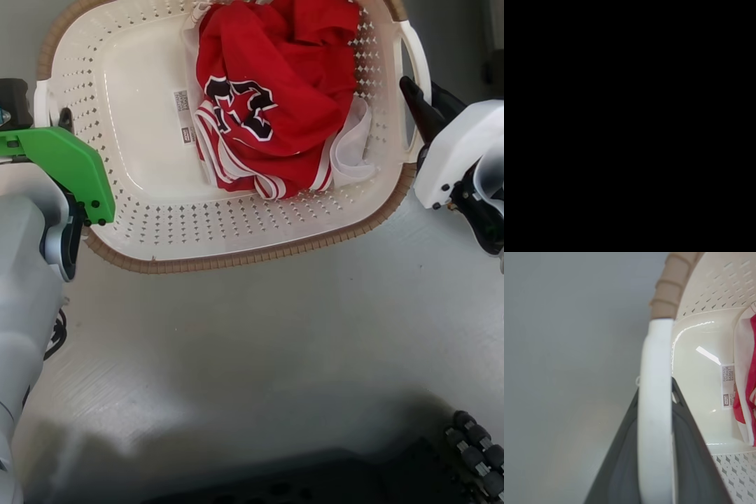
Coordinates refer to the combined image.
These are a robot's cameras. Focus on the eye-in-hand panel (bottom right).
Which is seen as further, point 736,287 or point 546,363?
point 546,363

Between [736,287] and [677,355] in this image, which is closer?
[736,287]

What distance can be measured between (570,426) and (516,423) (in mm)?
68

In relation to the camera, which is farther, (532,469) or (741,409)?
(532,469)

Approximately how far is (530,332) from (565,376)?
71 millimetres

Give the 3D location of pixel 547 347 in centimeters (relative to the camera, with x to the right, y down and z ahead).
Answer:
(-9.8, -3.7, 21.7)

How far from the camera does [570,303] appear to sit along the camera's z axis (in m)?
0.213

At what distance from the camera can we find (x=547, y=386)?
0.720 ft

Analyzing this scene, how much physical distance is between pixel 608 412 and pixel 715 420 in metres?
0.128

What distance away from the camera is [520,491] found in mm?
241

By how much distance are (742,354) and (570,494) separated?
0.273 m

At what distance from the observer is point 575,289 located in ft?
0.702

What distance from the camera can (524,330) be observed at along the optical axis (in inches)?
8.79

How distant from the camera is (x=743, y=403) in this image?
16.2 cm

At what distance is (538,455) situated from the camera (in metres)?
0.231

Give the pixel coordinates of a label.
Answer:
(727, 386)

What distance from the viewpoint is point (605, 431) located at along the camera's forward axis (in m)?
0.222

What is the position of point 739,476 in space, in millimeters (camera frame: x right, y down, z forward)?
(114, 104, 166)
